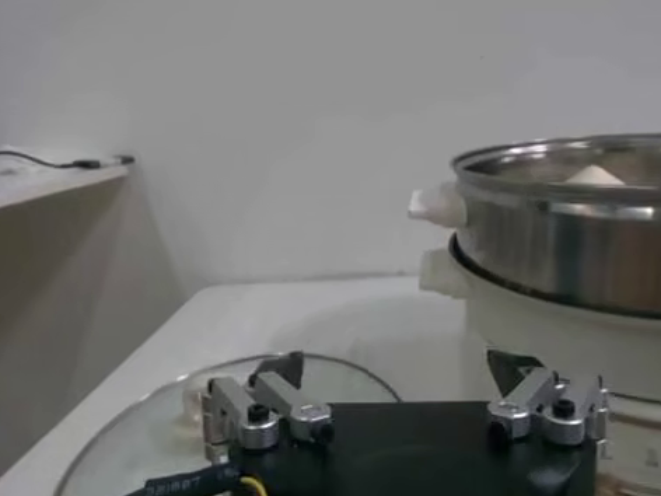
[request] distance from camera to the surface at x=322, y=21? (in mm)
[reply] 642 millimetres
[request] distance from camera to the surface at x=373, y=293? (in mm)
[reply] 690 millimetres
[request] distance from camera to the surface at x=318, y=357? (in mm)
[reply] 521 millimetres
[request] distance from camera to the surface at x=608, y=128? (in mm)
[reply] 625 millimetres
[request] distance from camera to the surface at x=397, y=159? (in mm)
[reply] 687 millimetres
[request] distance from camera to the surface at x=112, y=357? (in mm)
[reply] 864 millimetres
